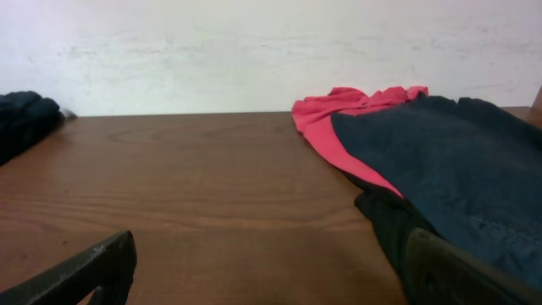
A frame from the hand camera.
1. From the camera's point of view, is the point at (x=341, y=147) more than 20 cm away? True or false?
true
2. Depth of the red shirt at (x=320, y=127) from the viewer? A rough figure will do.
50 cm
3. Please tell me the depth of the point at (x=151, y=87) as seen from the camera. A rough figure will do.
60 cm
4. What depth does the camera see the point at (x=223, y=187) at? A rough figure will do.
39 cm
